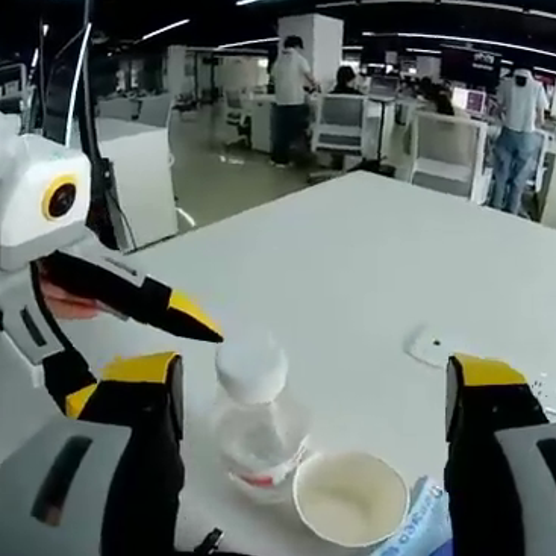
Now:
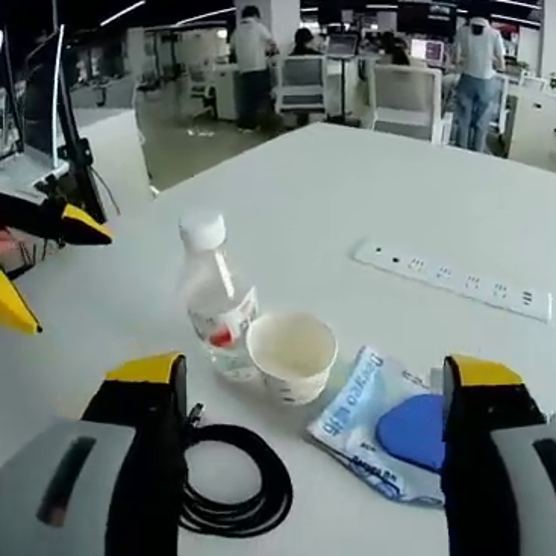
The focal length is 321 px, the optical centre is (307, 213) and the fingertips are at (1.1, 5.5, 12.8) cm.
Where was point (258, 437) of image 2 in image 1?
out of view
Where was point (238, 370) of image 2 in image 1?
[271, 498]
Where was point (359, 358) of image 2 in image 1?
[418, 492]
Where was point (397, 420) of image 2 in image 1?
out of view
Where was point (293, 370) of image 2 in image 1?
[345, 528]
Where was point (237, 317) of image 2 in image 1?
[285, 467]
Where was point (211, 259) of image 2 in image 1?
[263, 409]
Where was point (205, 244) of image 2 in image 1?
[262, 396]
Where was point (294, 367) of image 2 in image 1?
[347, 523]
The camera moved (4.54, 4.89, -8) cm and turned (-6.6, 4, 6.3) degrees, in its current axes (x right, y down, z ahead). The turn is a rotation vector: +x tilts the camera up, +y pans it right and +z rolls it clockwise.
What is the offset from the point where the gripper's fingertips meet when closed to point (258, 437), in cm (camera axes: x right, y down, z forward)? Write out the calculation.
Match in image 1: out of view, so can't triangulate
Depth by eye ≈ 21.8 cm
Right of the camera ≈ -4.2 cm
Down from the camera ≈ 18.7 cm
From the fingertips = (right, down, depth) − fingertips = (-4.2, 18.7, 21.8) − (1.1, 5.5, 12.8) = (-5.3, 13.2, 9.0) cm
Between the fingers? no
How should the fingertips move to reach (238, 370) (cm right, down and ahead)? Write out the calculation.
Match in image 1: (271, 498)
Lens distortion: too large to triangulate
Depth by eye ≈ 26.7 cm
Right of the camera ≈ -6.4 cm
Down from the camera ≈ 14.6 cm
From the fingertips = (right, down, depth) − fingertips = (-6.4, 14.6, 26.7) − (1.1, 5.5, 12.8) = (-7.5, 9.1, 13.9) cm
Between the fingers? no
